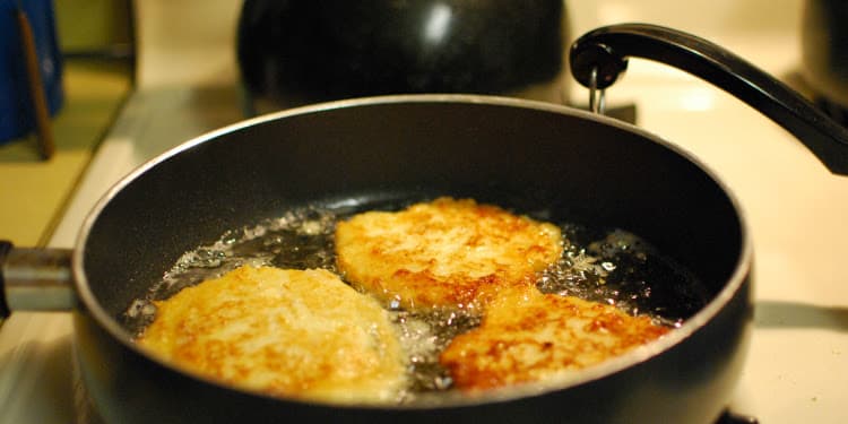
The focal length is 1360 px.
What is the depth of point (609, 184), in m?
0.700
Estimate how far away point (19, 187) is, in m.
0.856
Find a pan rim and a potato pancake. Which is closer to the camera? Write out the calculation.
Pan rim: pixel (450, 399), depth ~ 46.1 cm
Potato pancake: pixel (283, 336), depth ~ 58.4 cm
Compare the depths: 46.1 < 58.4
Closer: pan rim
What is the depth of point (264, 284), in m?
0.633
